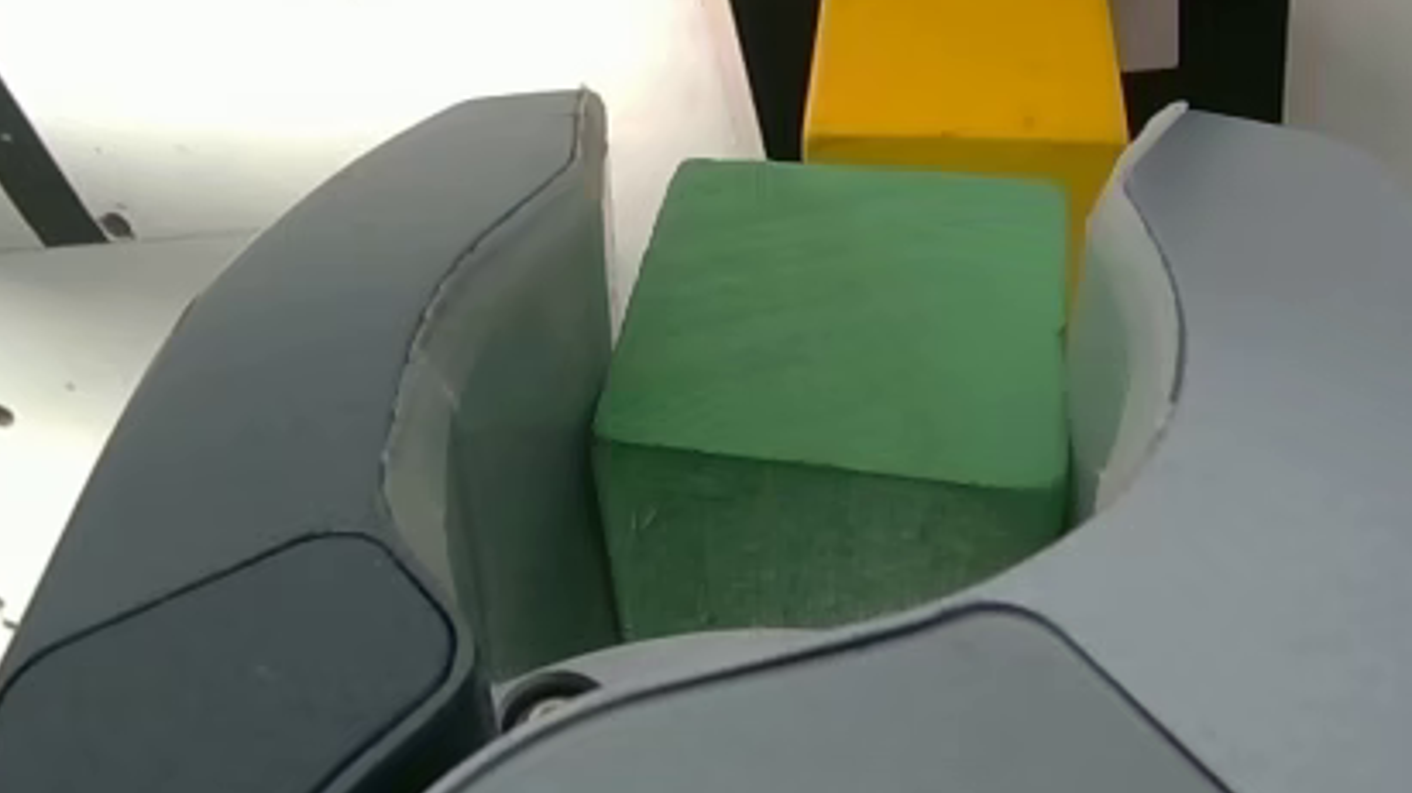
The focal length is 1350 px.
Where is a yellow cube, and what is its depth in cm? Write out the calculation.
Position in the image: (980, 73)
Edge pixels: (817, 60), (1122, 111)
Size in the image = sqrt((1122 - 817)^2 + (111 - 60)^2) = 309 px
Actual size ≈ 4.0 cm
Depth = focal length * actual size / size in the image = 1350 * 4.0 / 309 = 17.5 cm
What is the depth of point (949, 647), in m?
0.060
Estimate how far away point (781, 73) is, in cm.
26.4
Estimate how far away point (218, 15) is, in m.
0.282
